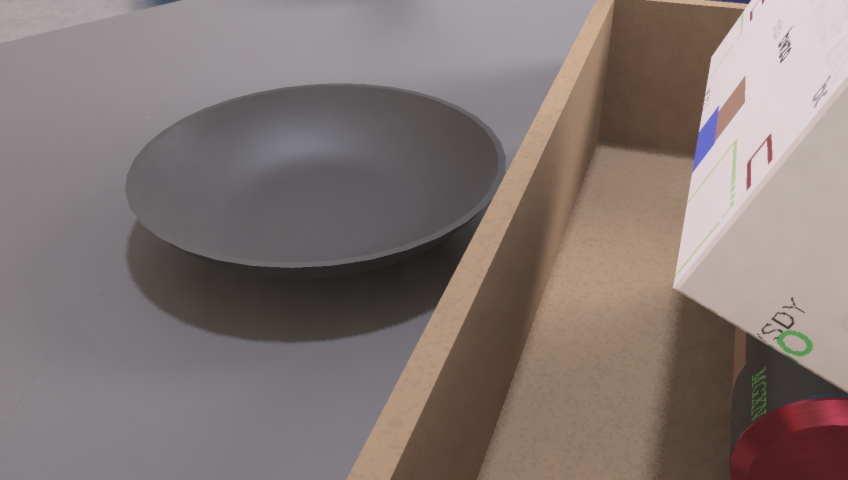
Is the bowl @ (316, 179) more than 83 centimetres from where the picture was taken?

no

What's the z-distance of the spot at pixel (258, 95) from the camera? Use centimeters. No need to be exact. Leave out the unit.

40

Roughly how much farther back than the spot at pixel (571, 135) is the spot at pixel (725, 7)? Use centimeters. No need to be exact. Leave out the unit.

5

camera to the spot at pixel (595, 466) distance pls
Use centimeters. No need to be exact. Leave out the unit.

24

